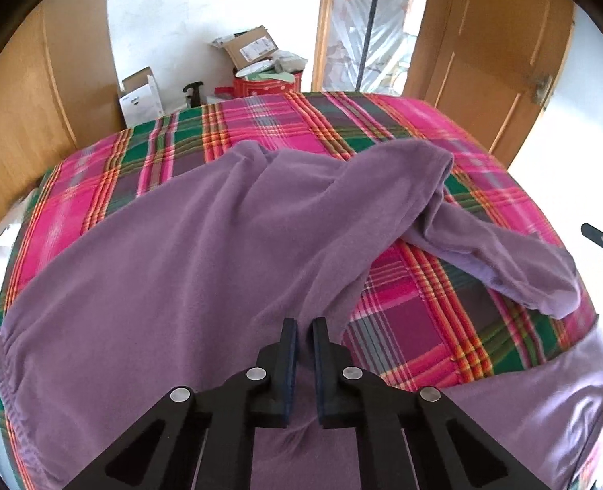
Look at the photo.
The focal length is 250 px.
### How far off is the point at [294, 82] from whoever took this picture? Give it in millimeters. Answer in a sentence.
The range from the camera to the point at [294, 82] is 842 millimeters.

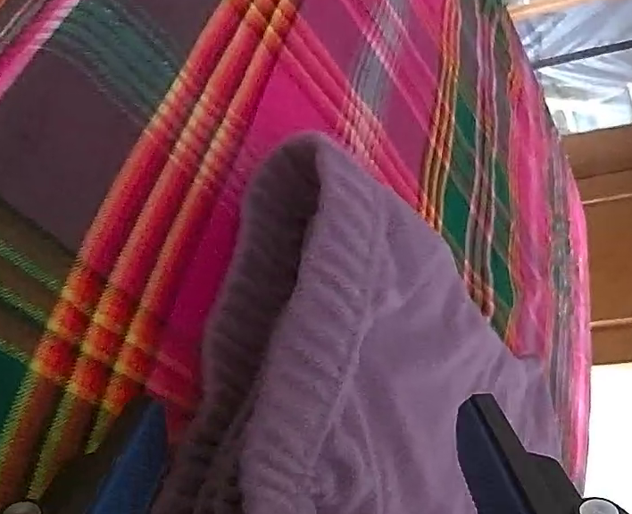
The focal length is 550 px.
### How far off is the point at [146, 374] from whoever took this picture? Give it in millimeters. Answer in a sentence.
The range from the camera to the point at [146, 374] is 127 millimeters.

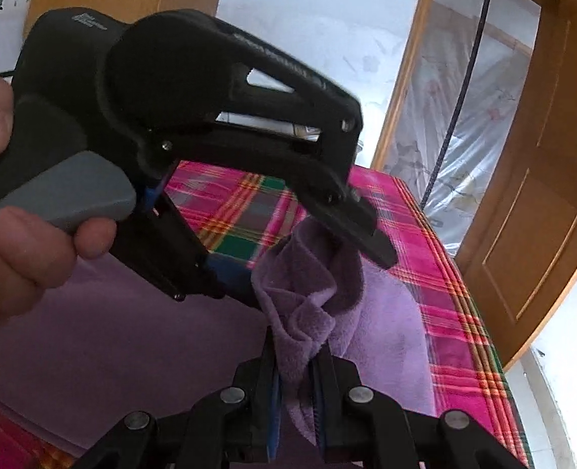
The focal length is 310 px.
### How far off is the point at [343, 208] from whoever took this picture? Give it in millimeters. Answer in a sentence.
The range from the camera to the point at [343, 208] is 128 millimeters.

